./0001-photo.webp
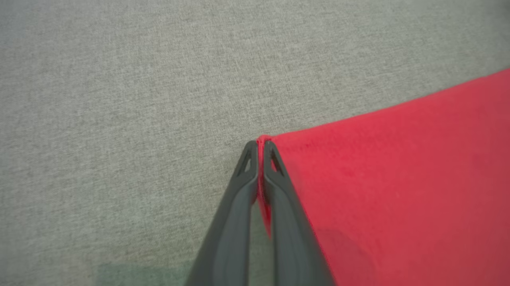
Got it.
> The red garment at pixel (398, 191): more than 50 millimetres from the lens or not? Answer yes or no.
Yes.
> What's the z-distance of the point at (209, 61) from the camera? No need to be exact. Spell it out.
One hundred thirty-three millimetres.
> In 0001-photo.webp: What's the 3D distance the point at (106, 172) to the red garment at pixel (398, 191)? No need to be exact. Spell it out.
One hundred seventy-two millimetres.
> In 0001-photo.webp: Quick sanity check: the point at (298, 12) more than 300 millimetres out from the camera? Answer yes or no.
No.
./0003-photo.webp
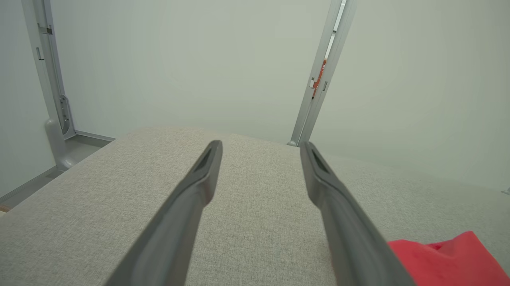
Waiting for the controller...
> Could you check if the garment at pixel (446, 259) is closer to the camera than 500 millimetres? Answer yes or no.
Yes.
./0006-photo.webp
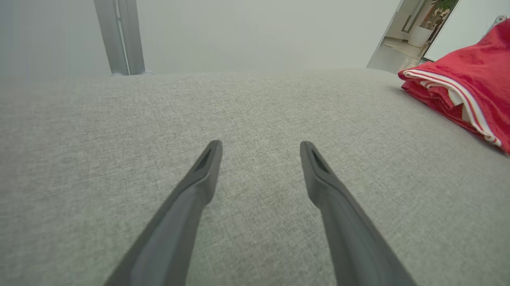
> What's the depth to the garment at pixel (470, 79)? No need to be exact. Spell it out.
Two hundred sixty-one millimetres.
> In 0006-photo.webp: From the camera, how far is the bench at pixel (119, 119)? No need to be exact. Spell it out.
One hundred forty-two millimetres.
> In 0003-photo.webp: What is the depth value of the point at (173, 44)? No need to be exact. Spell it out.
Six hundred ninety-three millimetres.
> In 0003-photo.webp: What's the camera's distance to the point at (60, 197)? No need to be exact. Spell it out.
Two hundred fifty millimetres.
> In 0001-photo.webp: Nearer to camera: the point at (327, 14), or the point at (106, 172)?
The point at (106, 172).
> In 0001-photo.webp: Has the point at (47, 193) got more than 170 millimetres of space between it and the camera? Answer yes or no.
No.
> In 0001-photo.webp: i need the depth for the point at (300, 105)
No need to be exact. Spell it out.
One hundred twenty-seven millimetres.
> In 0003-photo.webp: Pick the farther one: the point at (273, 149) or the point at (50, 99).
The point at (50, 99).
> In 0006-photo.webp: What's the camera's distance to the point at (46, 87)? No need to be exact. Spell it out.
One hundred sixty-two millimetres.
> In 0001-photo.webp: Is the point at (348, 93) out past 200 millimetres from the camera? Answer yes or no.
No.
